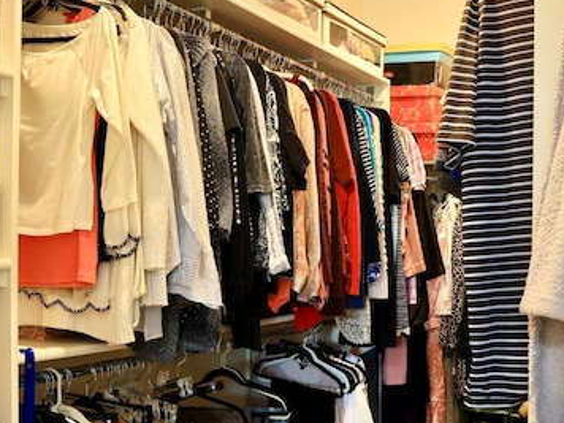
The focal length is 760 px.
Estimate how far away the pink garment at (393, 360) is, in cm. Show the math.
Edge pixels: (398, 336), (398, 385)
Actual size ≈ 22.4 cm
Size in pixels = 385 − 336 = 49 px
Distance from the camera = focal length × actual size ÷ size in pixels = 760 × 22.4 ÷ 49 = 347.4 cm
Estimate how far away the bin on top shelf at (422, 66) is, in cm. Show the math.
Edge pixels: (384, 64), (451, 66)
Actual size ≈ 33.5 cm
Size in pixels = √((451 − 384)² + (66 − 64)²) = 67 px
Distance from the camera = focal length × actual size ÷ size in pixels = 760 × 33.5 ÷ 67 = 380.0 cm
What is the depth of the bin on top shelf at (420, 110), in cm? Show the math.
Edge pixels: (390, 110), (442, 110)
Actual size ≈ 25.4 cm
Size in pixels = 442 − 390 = 52 px
Distance from the camera = focal length × actual size ÷ size in pixels = 760 × 25.4 ÷ 52 = 371.2 cm
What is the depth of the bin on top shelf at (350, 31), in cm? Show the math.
Edge pixels: (323, 16), (384, 55)
Actual size ≈ 30.7 cm
Size in pixels = √((384 − 323)² + (55 − 16)²) = 72 px
Distance from the camera = focal length × actual size ÷ size in pixels = 760 × 30.7 ÷ 72 = 324.1 cm
